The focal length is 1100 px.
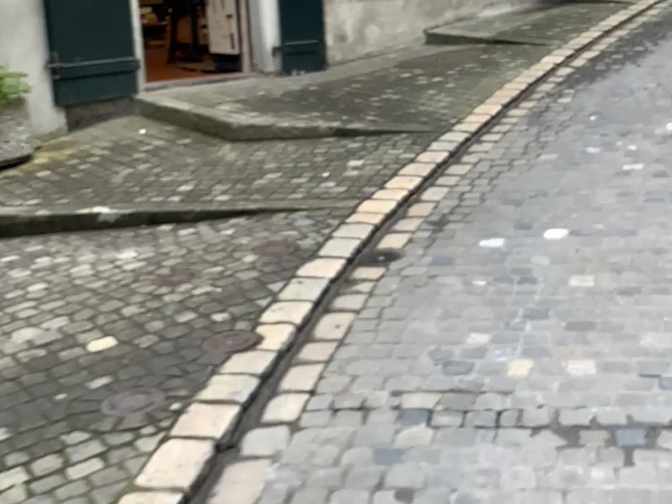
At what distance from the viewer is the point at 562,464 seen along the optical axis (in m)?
2.89

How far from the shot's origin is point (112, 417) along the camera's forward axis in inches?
131

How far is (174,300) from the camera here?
13.8 ft

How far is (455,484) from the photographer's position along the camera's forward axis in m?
2.86

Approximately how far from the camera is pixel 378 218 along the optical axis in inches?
196

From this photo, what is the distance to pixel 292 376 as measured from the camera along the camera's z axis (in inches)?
140

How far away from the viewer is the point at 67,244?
5084 mm

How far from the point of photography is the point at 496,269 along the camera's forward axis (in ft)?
14.0

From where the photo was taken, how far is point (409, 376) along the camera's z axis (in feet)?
11.4
